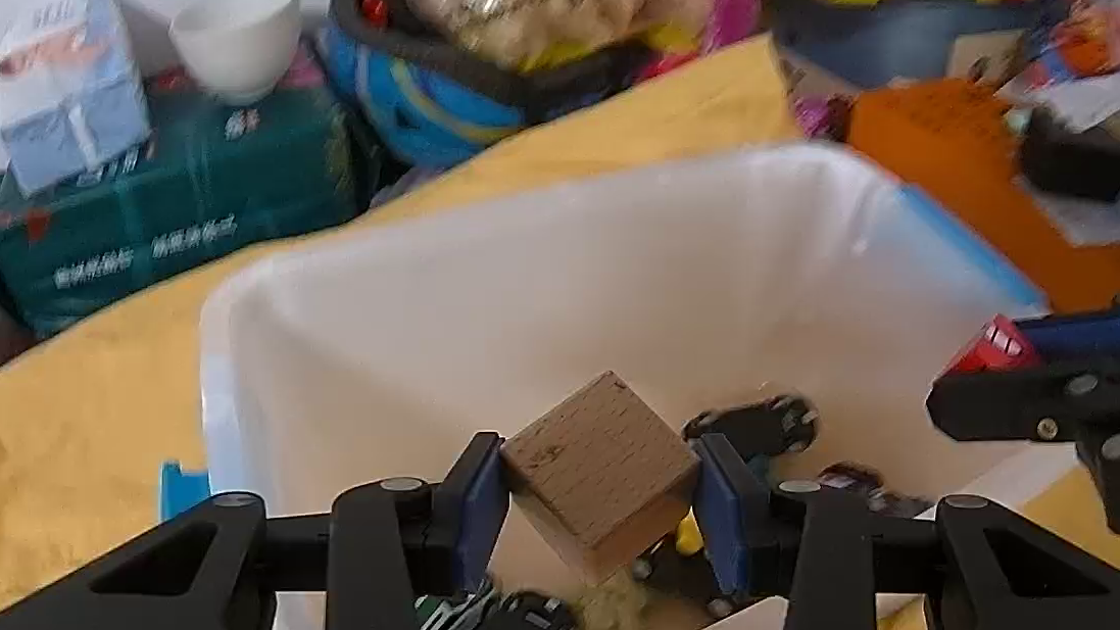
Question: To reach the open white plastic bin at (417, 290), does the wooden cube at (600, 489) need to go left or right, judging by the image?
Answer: left

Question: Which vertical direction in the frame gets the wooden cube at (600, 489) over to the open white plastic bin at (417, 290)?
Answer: up

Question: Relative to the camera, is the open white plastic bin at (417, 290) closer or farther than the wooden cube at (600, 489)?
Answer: farther

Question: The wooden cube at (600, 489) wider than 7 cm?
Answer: no

